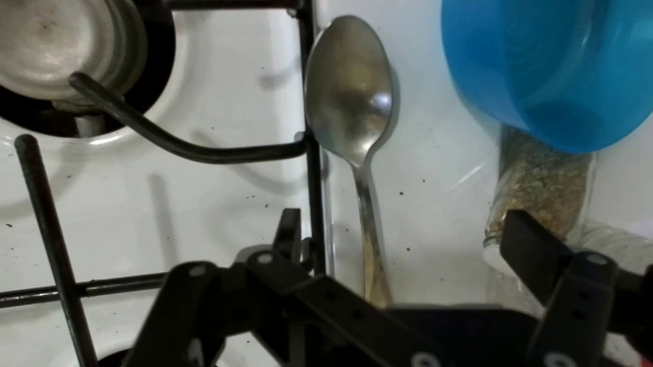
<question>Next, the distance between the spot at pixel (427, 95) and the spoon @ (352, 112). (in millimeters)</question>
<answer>45</answer>
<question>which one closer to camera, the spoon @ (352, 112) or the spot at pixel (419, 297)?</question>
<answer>spoon @ (352, 112)</answer>
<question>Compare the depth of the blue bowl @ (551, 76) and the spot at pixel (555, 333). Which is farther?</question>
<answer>blue bowl @ (551, 76)</answer>
